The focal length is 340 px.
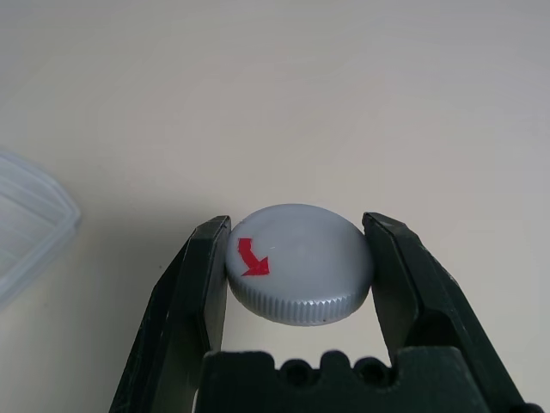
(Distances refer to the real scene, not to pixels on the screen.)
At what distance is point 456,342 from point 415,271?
0.066 ft

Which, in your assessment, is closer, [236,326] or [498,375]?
[498,375]

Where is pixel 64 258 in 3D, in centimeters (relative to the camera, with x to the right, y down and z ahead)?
(-11.1, 2.8, 18.2)

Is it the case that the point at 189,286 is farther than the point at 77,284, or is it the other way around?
the point at 77,284

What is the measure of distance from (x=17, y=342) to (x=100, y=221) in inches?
2.76

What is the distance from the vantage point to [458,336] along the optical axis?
0.232 feet

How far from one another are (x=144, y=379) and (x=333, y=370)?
1.38 inches

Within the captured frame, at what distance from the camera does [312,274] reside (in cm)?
10.2

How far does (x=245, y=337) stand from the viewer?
0.570ft

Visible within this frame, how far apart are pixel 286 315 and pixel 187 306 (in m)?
0.03

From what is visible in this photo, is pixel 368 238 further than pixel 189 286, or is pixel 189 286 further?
pixel 368 238

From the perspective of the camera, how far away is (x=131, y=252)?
191 mm

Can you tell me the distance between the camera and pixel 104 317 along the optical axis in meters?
0.17

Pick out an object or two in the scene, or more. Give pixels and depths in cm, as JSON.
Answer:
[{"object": "cap", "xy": [298, 264], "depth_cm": 10.5}]

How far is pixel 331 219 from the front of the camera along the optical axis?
0.12m

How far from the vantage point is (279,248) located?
0.11 metres

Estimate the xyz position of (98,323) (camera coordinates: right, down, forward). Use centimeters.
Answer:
(-8.5, 5.8, 16.8)

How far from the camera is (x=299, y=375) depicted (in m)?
0.06
